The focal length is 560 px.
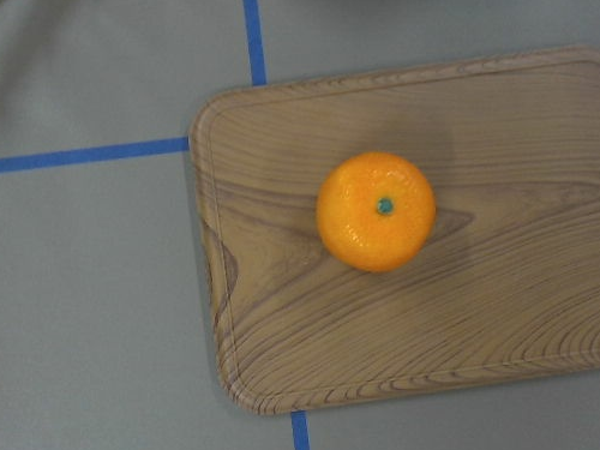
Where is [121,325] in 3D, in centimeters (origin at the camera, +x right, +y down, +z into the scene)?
(-12.2, 6.9, 37.9)

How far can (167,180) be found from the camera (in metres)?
0.387

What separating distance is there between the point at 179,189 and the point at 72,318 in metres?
0.115

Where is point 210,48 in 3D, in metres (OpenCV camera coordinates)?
(-0.064, -0.126, 0.395)

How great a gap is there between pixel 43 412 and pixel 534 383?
335mm

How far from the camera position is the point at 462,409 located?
1.266 feet

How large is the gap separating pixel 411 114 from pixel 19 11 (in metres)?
0.288

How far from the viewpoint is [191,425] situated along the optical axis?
1.235 ft

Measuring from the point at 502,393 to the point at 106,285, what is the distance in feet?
0.922

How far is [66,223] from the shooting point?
0.382 meters

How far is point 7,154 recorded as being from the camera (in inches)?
15.07

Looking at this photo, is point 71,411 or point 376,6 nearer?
point 71,411

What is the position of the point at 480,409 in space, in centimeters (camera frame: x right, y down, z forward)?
(12.2, 12.6, 38.6)

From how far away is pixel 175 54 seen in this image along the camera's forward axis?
0.393 meters

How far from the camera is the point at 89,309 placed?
14.90 inches

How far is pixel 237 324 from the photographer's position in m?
0.373

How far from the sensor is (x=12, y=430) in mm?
370

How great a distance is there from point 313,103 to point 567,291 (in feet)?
0.703

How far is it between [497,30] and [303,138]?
162mm
